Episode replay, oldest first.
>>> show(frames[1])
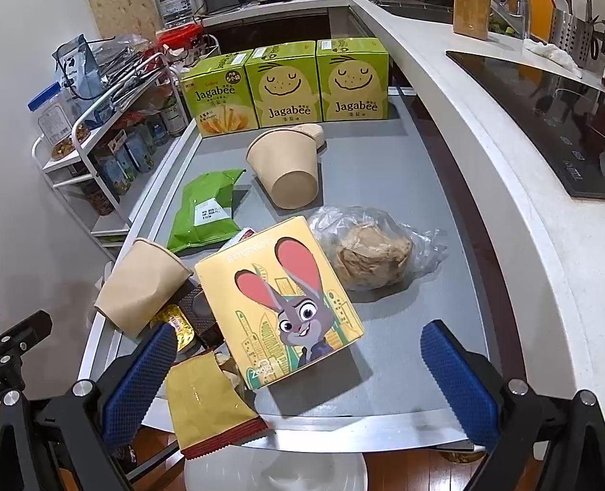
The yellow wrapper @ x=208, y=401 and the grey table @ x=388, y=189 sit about 0.281m from each other.
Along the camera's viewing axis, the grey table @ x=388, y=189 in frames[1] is 0.327m out.
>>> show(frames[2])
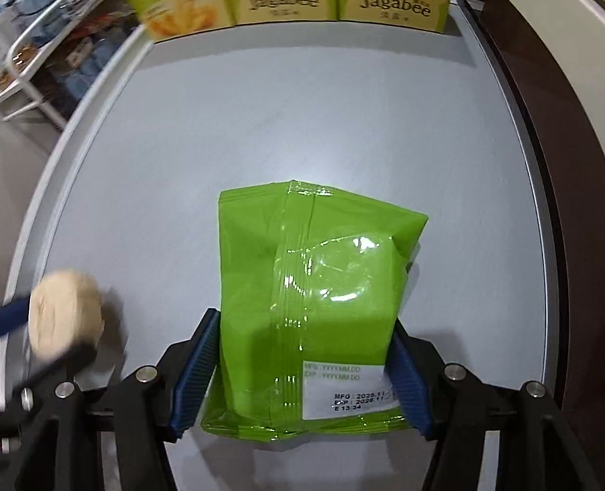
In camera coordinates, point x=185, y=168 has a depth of 0.174m.
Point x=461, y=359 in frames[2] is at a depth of 0.120m.
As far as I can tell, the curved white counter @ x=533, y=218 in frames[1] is 0.131m from the camera.
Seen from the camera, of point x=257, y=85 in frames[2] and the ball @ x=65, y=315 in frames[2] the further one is point x=257, y=85 in frames[2].
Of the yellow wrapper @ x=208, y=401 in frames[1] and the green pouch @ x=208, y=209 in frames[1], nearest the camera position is the yellow wrapper.
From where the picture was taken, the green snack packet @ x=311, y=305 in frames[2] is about 0.096m away.
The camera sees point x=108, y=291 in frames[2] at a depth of 0.151m.
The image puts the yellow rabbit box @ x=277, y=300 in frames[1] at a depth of 0.167m.
